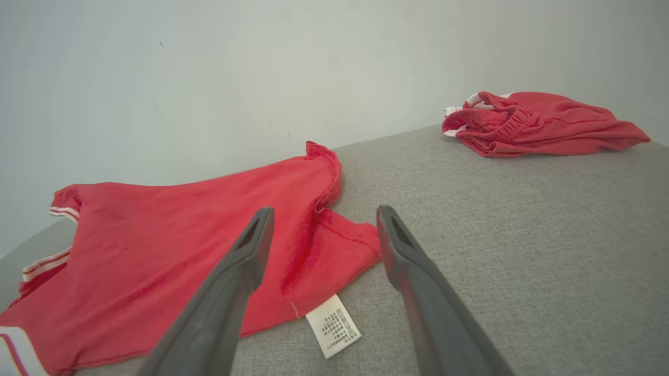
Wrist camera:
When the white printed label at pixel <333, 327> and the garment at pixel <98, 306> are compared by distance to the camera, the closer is the white printed label.
